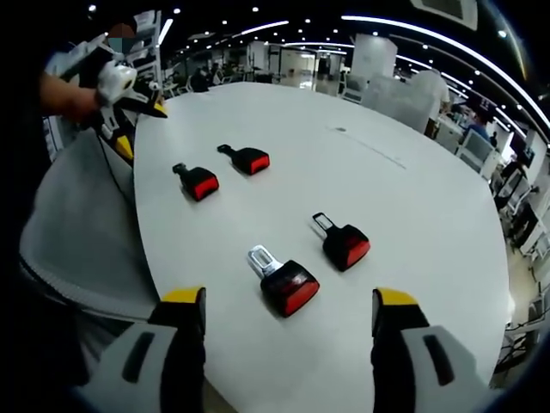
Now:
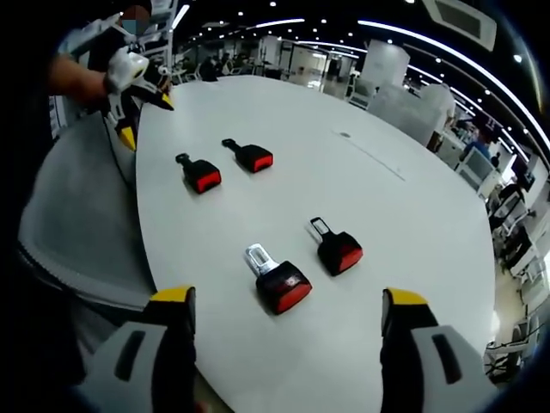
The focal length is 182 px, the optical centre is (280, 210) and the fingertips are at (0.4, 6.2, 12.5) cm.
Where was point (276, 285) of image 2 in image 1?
[282, 286]
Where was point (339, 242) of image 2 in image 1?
[344, 235]
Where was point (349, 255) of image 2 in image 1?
[356, 248]
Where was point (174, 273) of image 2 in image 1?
[177, 281]
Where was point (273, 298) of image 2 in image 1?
[280, 300]
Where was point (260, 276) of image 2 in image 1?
[265, 278]
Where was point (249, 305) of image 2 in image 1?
[256, 308]
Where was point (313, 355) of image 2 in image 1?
[326, 357]
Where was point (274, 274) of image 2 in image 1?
[279, 275]
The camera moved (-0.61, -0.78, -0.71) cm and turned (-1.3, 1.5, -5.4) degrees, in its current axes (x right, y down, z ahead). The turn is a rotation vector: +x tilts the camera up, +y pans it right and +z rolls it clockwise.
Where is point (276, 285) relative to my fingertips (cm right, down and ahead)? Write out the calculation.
Match in image 1: (282, 286)
Lens distortion: small
With the camera's turn undone = (282, 286) rotated by (1.3, -1.5, 5.4) degrees = (270, 281)
Disparity in x = 270 - 276 = -6 px, too small to triangulate
Estimated depth ~ 17.9 cm
Right of the camera ~ -0.4 cm
Down from the camera ~ 7.9 cm
Offset = (right, down, depth) - fingertips = (-0.4, 7.9, 17.9) - (0.4, 6.2, 12.5) = (-0.8, 1.7, 5.4) cm
If I closed now, would that point be between the fingertips? no
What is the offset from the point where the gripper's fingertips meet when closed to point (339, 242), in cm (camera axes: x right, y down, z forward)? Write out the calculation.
Match in image 1: (344, 235)
Lens distortion: small
With the camera's turn undone = (344, 235) rotated by (1.3, -1.5, 5.4) degrees = (336, 236)
Disparity in y = 236 - 242 = -6 px, too small to triangulate
Estimated depth ~ 22.5 cm
Right of the camera ~ 7.5 cm
Down from the camera ~ 4.1 cm
Offset = (right, down, depth) - fingertips = (7.5, 4.1, 22.5) - (0.4, 6.2, 12.5) = (7.1, -2.1, 10.0) cm
If I closed now, would that point be between the fingertips? no
